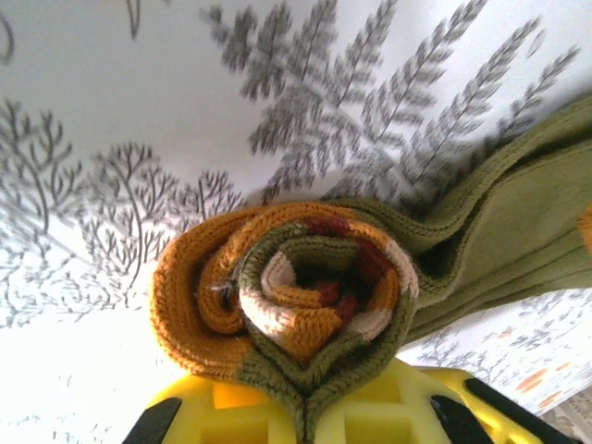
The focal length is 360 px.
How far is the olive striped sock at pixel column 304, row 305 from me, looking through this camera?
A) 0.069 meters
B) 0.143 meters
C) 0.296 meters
A
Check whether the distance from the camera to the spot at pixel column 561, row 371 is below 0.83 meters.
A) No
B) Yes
B
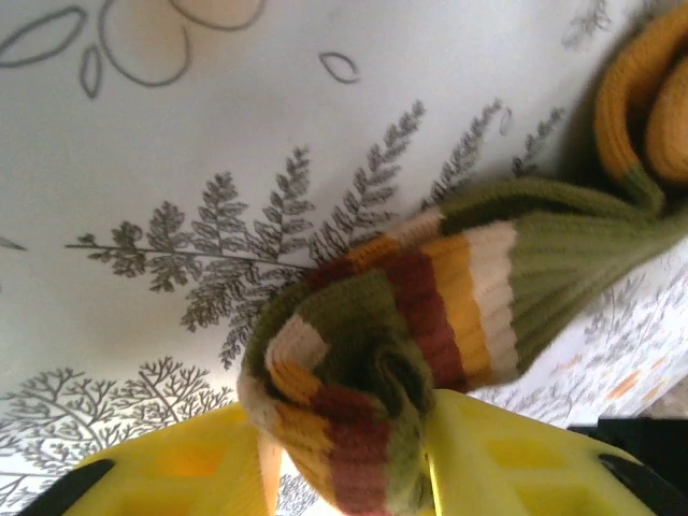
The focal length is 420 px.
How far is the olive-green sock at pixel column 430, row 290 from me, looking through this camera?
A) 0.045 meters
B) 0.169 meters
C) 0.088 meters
C
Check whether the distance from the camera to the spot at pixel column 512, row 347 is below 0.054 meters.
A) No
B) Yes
A
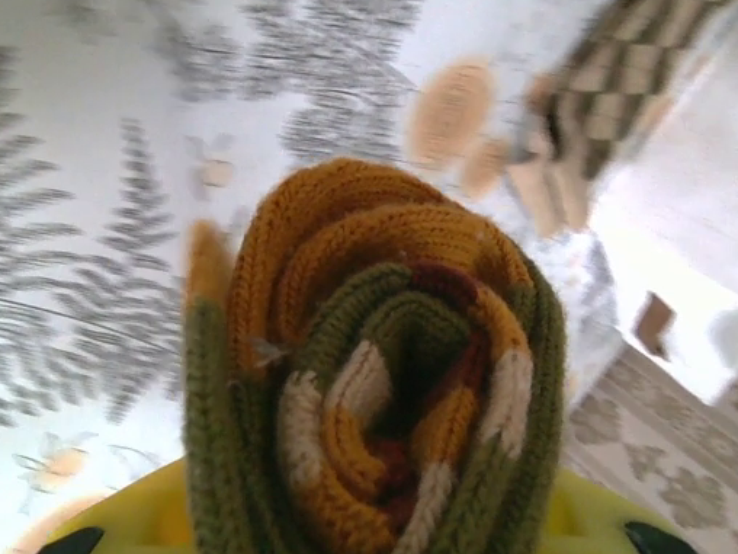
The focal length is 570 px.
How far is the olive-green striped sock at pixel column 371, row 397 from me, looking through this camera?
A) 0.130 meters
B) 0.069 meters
B
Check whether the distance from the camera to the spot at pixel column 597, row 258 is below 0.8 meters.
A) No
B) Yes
B
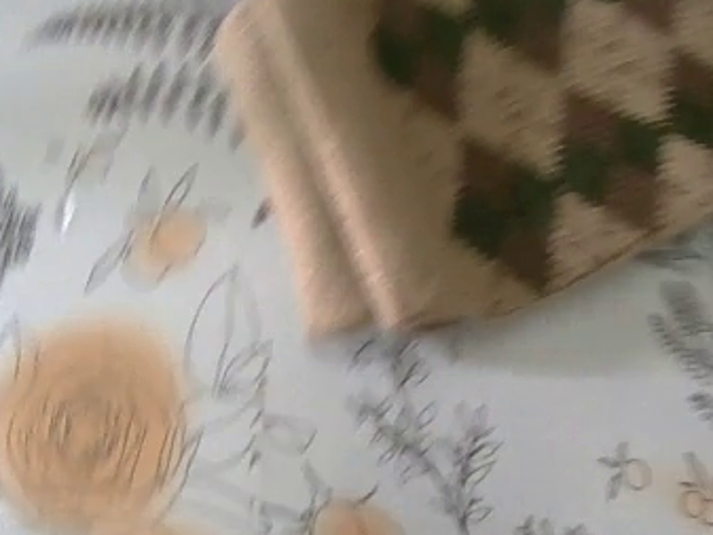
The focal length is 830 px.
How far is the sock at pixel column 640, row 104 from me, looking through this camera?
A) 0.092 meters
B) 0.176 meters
B
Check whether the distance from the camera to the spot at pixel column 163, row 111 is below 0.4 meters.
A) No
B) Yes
B
